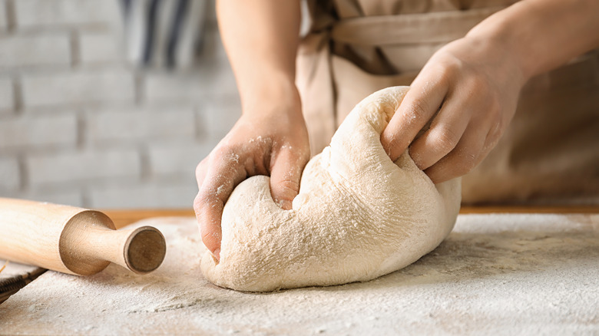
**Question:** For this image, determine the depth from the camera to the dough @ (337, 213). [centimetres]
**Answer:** The dough @ (337, 213) sits about 61.0 cm away.

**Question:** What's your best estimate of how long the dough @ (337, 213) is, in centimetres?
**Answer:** Estimated 21.5 cm.

